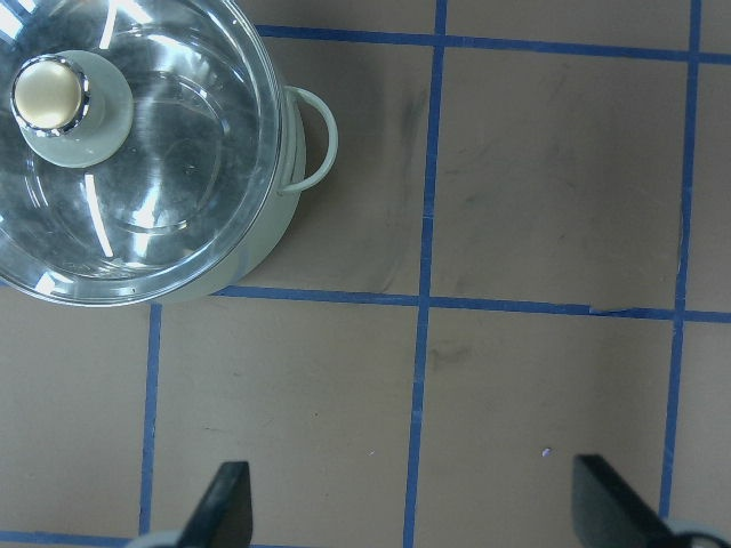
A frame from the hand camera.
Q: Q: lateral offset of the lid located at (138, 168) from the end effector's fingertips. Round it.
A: About 18 centimetres to the left.
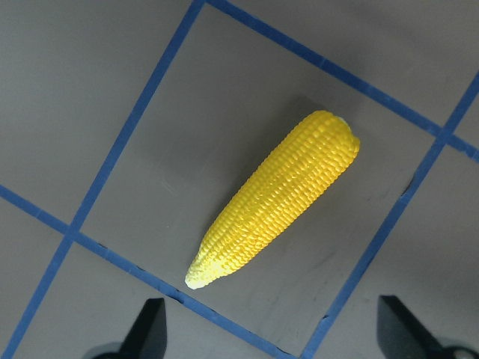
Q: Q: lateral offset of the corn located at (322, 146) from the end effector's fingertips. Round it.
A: About 5 centimetres to the right.
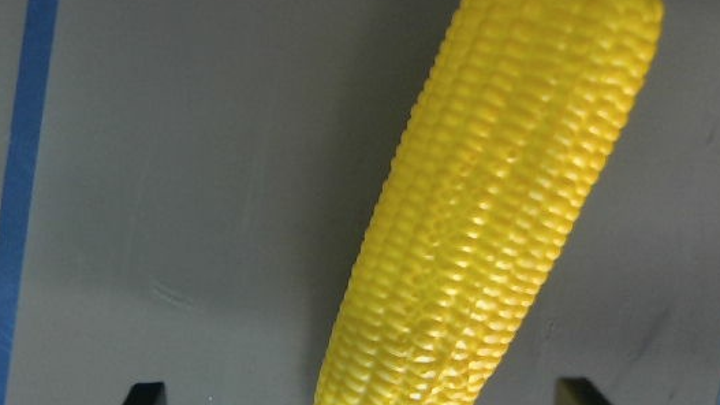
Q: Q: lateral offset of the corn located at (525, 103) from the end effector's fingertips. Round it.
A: About 4 centimetres to the right.
